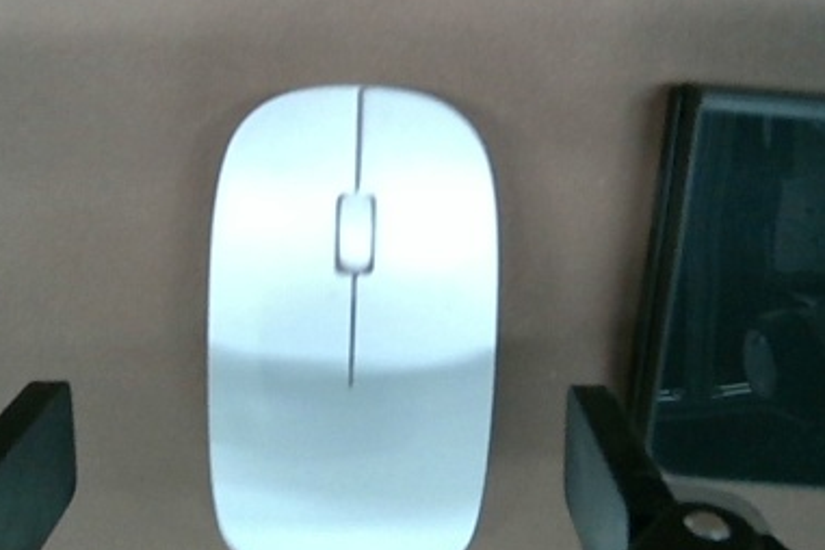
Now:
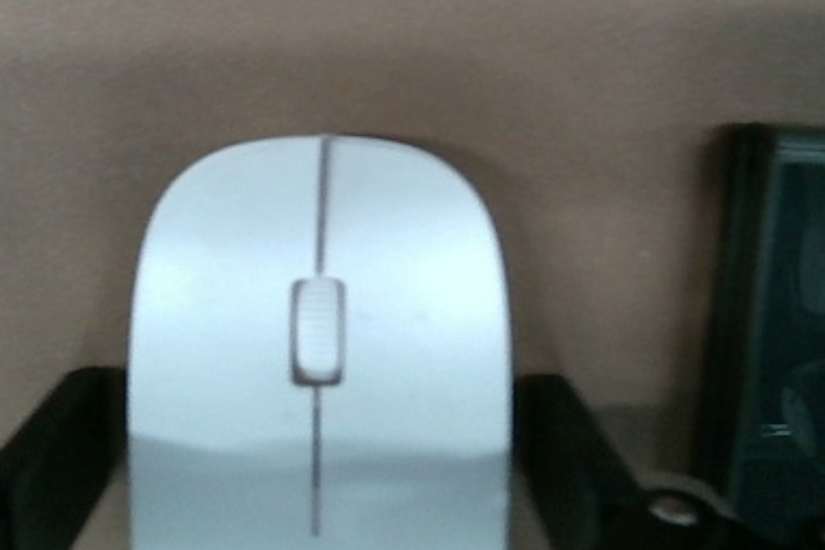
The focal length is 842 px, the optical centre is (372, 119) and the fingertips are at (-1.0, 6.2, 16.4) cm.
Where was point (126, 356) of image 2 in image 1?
[207, 256]
